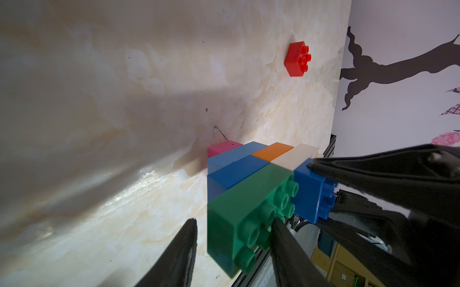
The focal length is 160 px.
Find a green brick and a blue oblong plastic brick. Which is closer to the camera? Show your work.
Green brick: at (243, 210), depth: about 7.8 cm
Blue oblong plastic brick: at (232, 173), depth: about 10.9 cm
Depths: 7.8 < 10.9
Closer to the camera: green brick
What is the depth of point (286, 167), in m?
0.12
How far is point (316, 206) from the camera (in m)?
0.11
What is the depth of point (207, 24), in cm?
12.4
